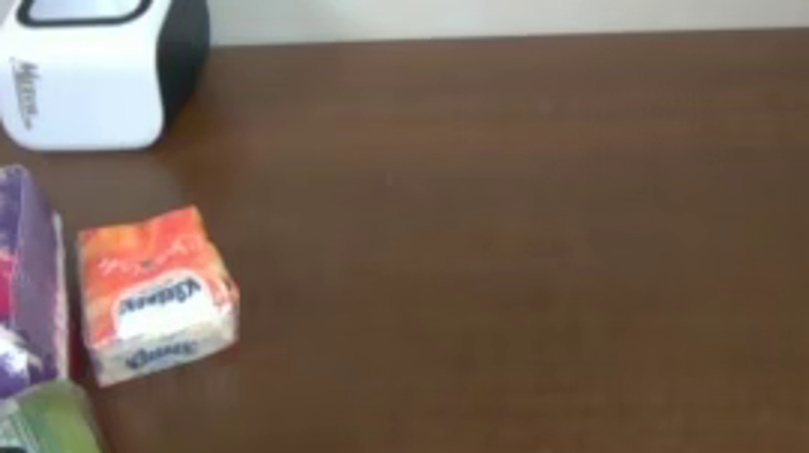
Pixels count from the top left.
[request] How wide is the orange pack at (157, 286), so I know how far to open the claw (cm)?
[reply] 5.2 centimetres
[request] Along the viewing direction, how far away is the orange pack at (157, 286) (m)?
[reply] 0.369 metres
